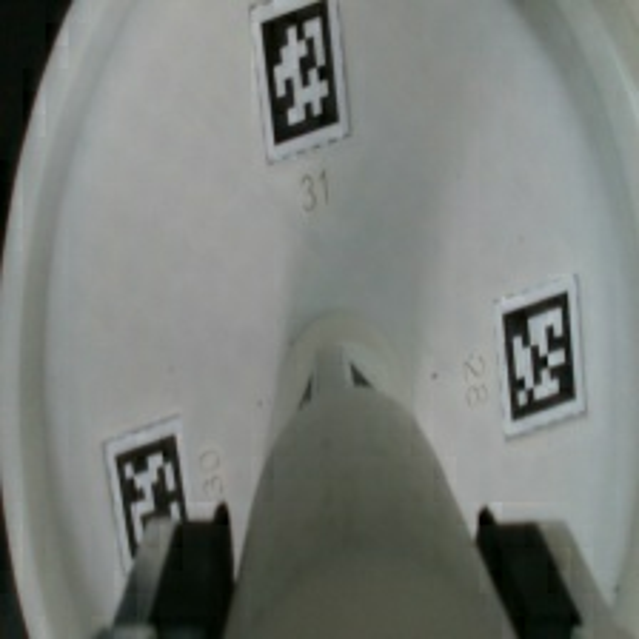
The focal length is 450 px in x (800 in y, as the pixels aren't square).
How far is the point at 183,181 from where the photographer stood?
0.136 metres

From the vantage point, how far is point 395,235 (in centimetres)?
13.8

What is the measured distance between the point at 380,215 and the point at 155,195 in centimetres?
6.8

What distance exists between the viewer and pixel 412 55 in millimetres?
132

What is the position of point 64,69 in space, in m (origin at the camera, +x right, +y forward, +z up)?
(-0.071, 0.124, 0.038)

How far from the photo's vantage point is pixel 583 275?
0.137 metres

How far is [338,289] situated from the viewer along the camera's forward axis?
140mm

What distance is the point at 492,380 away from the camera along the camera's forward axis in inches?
5.58

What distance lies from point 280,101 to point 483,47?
0.195 ft

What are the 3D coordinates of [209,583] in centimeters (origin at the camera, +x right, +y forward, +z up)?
(-1.8, 7.2, -2.4)

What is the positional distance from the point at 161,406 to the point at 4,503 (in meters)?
0.048

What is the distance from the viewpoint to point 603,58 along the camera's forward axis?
0.400ft

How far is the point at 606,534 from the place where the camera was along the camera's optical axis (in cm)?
14.6

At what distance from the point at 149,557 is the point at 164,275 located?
0.073 m

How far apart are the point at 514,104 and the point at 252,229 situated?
3.17 inches

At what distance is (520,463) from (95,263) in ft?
0.449

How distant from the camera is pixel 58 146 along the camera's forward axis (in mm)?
129

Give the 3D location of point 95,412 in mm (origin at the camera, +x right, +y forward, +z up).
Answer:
(-72, 142, -17)
